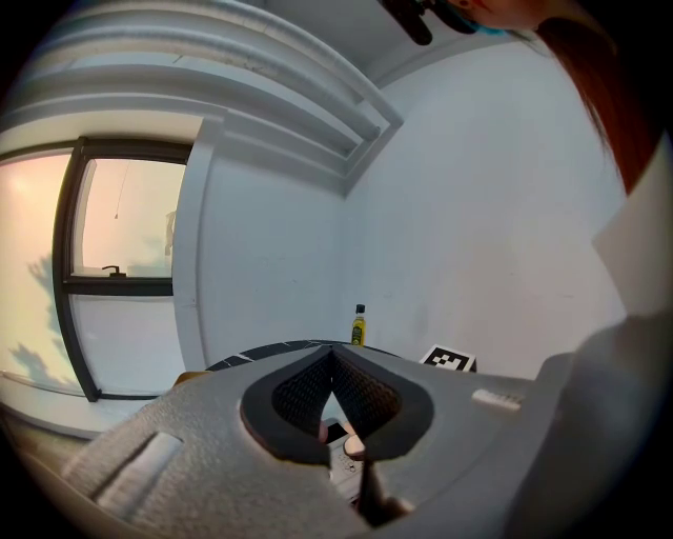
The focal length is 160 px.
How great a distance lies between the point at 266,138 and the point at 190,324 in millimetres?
1120

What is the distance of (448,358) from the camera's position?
0.557ft

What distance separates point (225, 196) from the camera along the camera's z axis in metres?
0.68

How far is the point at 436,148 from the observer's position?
2.196ft

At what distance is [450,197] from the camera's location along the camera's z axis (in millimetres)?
649

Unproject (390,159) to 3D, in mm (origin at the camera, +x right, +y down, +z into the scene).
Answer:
(364, -717, 898)

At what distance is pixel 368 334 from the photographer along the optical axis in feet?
3.31

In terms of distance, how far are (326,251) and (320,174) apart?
56.5cm

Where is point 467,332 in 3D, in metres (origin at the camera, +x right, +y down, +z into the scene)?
(0.609, 0.296, 0.580)

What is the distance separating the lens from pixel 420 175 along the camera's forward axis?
761 millimetres

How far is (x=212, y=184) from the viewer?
0.63 metres

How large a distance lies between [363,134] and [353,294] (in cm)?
118.1

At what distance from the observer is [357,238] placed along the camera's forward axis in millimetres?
1108

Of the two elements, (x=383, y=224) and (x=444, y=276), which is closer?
(x=444, y=276)

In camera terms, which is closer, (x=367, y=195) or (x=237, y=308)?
(x=237, y=308)

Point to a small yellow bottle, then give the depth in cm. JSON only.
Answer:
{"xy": [358, 325], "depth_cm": 59.2}

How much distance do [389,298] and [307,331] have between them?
58.6 cm

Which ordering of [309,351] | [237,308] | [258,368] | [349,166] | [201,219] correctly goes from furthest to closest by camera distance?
[349,166], [237,308], [201,219], [309,351], [258,368]
